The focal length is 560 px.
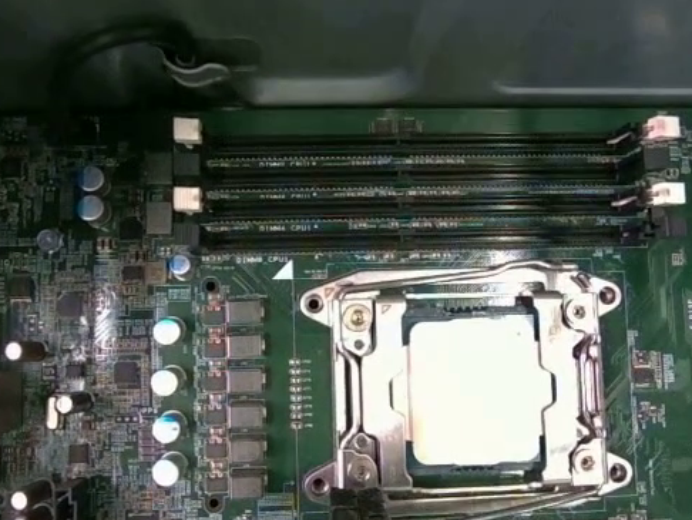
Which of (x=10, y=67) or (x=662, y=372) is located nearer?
(x=10, y=67)

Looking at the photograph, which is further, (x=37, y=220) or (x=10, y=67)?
(x=37, y=220)

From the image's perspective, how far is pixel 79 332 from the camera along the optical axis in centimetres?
16.9

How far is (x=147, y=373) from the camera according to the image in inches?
6.64

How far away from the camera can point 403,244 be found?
17.9cm

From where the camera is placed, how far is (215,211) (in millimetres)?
172

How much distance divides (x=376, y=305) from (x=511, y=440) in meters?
0.057

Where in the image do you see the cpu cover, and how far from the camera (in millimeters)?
(578,366), 174 millimeters

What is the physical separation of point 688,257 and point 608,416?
5.9 cm

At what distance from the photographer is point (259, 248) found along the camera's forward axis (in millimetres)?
174

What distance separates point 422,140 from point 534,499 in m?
0.118

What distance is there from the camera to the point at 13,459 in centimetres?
16.2

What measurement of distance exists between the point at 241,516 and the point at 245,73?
0.133 metres

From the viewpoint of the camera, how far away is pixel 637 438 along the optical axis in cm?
17.9

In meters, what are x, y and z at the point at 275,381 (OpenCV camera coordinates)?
(-0.022, 0.037, 0.172)

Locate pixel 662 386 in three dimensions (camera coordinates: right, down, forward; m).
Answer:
(0.102, 0.041, 0.182)

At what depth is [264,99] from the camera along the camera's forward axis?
0.597 feet
